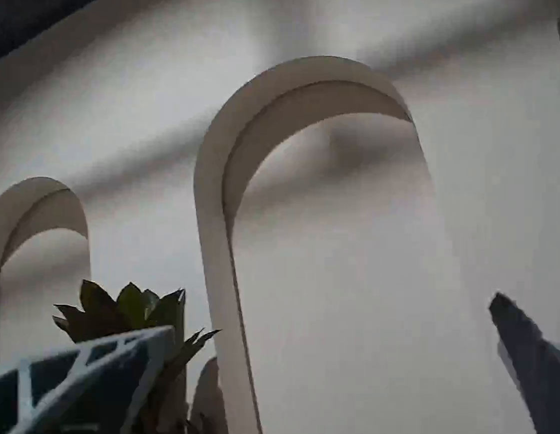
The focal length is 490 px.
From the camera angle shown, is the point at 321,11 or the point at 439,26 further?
the point at 321,11

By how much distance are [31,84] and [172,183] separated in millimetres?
1091

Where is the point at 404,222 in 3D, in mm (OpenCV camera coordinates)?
(408, 22, 1585)

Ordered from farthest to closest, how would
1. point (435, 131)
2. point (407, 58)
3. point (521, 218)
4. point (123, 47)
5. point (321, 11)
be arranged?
1. point (123, 47)
2. point (321, 11)
3. point (407, 58)
4. point (435, 131)
5. point (521, 218)

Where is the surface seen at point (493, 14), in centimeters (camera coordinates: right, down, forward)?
(66.5, -63.9, 142.8)

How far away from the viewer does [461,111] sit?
4.593ft

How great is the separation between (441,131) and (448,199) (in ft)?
0.706

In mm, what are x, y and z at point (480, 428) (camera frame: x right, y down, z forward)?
(571, 621, 1340)

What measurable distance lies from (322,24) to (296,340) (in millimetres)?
1109

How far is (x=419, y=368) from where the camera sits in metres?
1.459

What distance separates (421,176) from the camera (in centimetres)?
159.7

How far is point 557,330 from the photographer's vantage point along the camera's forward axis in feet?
3.787

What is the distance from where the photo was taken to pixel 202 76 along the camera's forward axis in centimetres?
187.0

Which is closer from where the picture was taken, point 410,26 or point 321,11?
point 410,26

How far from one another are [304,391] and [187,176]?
84.7 centimetres

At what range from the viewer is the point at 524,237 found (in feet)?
4.070

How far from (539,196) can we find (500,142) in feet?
0.634

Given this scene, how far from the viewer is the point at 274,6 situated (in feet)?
5.934

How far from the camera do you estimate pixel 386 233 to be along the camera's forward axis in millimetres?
1606

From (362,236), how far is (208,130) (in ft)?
2.234

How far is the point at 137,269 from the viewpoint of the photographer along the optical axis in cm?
176.4

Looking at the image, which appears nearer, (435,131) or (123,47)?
(435,131)

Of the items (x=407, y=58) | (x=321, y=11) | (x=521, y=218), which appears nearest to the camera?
(x=521, y=218)
